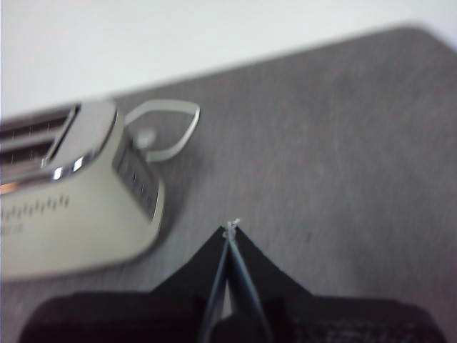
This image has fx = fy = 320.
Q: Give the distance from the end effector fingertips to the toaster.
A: ~24.7 cm
